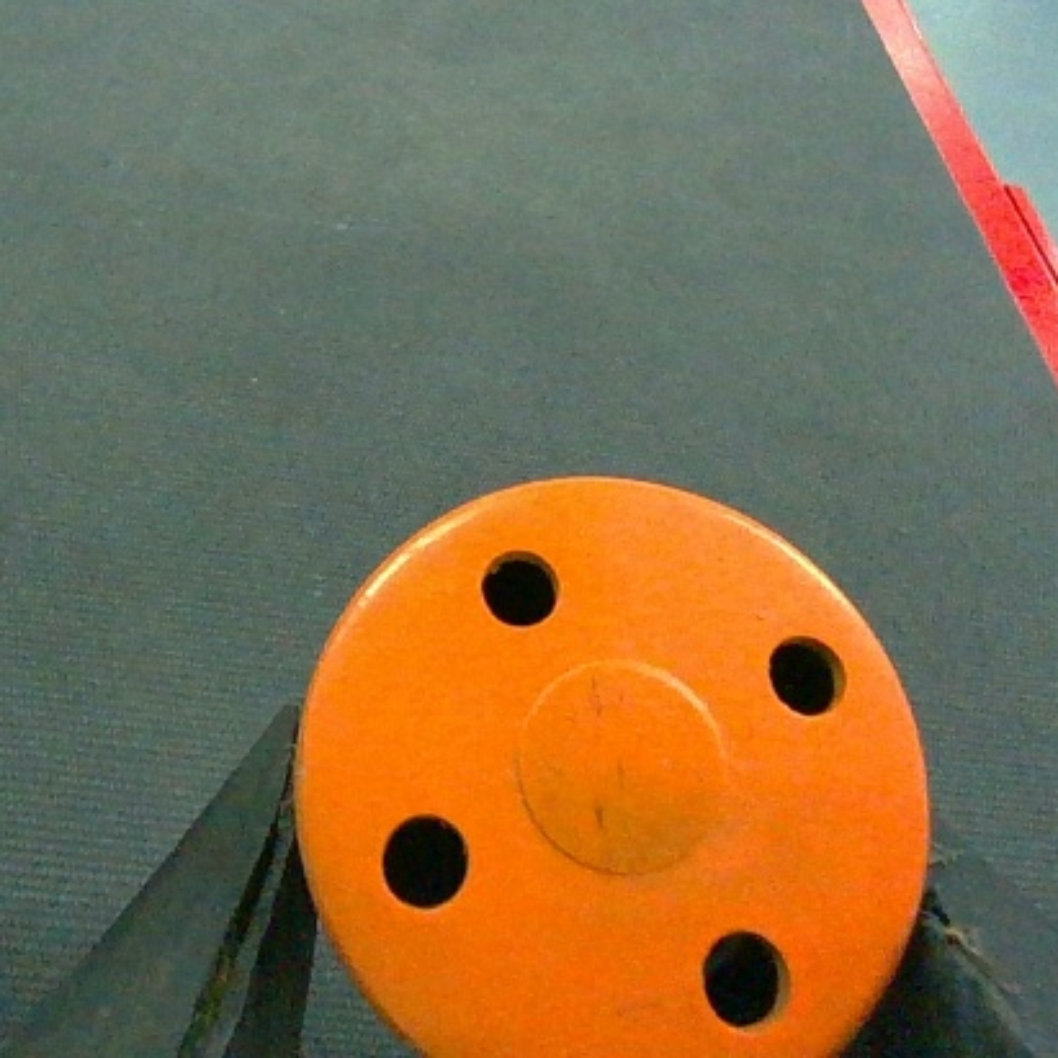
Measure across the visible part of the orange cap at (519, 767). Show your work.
Physical size ≈ 4.4 cm
Edges: (296, 769), (922, 765)
Size in pixels = √((922 − 296)² + (769 − 765)²) = 626 px
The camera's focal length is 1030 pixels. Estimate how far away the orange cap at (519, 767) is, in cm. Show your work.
Distance from the camera = focal length × physical size ÷ size in pixels = 1030 × 4.4 ÷ 626 = 7.2 cm
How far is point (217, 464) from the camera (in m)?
0.288
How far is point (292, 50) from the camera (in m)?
0.452
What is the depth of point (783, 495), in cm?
31.7
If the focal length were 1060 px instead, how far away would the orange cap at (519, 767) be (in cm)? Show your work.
Distance from the camera = focal length × physical size ÷ size in pixels = 1060 × 4.4 ÷ 626 = 7.5 cm
